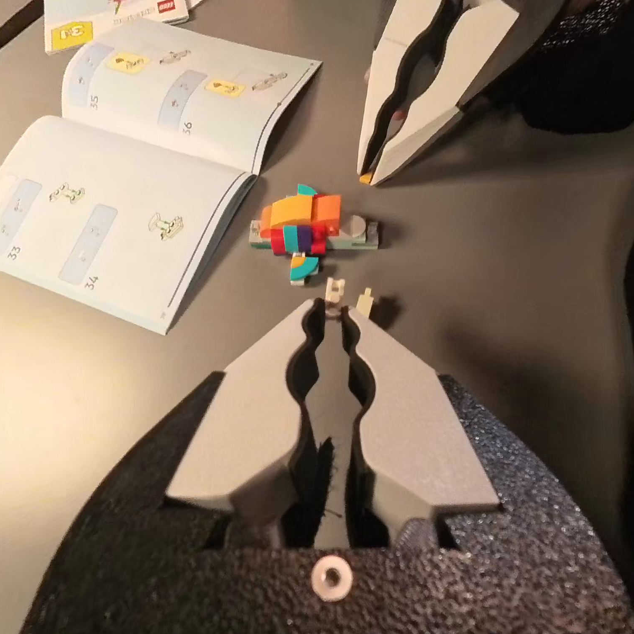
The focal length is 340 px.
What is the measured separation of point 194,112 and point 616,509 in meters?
0.35

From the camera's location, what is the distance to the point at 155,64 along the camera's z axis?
27.9 cm

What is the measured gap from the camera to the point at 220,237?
23.0 centimetres

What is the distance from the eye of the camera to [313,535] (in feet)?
0.51

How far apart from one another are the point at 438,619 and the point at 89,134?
334 mm

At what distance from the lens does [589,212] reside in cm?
21.4

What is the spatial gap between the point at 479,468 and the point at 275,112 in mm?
261

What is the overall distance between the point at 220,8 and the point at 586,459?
0.44m

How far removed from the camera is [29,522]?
0.17 metres

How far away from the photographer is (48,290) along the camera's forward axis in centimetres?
22.5

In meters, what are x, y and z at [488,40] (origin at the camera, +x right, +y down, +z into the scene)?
(0.085, -0.132, 0.174)

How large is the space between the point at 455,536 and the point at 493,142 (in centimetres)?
26.6

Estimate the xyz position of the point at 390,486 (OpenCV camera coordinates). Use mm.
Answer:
(15, 34, 64)

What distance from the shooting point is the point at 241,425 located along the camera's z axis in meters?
0.08

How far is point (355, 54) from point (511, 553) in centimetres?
34.6

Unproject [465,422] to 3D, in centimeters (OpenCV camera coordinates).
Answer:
(3.6, 2.6, 7.8)

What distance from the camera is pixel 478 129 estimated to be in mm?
250

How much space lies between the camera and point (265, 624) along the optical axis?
4.2 centimetres
